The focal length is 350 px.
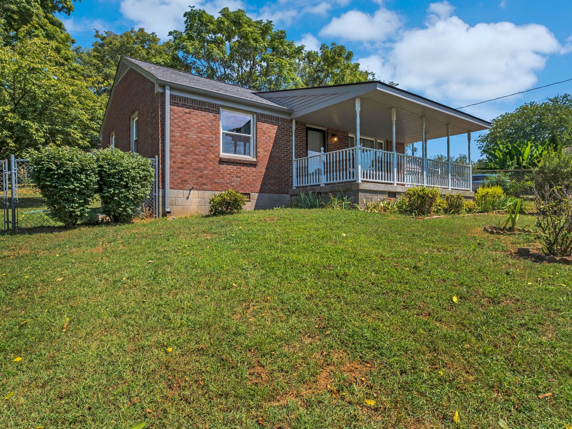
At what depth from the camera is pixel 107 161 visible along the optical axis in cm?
821

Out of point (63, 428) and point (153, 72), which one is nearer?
point (63, 428)

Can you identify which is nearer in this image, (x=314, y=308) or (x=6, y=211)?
(x=314, y=308)

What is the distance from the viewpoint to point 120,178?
27.4ft

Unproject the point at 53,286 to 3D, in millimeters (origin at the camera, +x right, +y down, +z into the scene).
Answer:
(-2839, 881, 4320)

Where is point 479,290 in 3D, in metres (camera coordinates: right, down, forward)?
(2.15, 0.84, 3.78)

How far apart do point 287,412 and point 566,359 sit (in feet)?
7.27

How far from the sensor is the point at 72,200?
758 centimetres

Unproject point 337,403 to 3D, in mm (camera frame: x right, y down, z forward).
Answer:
(357, 1307, 2385)

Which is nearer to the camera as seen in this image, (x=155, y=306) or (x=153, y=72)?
(x=155, y=306)

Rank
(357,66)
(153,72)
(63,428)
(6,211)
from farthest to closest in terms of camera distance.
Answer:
1. (357,66)
2. (153,72)
3. (6,211)
4. (63,428)

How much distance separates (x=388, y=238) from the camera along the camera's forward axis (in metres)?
5.87

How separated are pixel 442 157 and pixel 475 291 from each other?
3455cm

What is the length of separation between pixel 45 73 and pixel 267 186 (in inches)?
453

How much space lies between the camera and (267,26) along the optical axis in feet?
87.6

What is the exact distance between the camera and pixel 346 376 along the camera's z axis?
2.62m

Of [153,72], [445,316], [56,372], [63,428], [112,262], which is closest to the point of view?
[63,428]

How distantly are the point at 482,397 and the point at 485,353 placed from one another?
0.51m

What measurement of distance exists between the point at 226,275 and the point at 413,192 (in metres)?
6.71

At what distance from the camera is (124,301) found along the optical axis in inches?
150

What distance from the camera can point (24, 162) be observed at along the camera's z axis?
345 inches

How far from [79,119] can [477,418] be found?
19.5m

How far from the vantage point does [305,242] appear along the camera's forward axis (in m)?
5.67
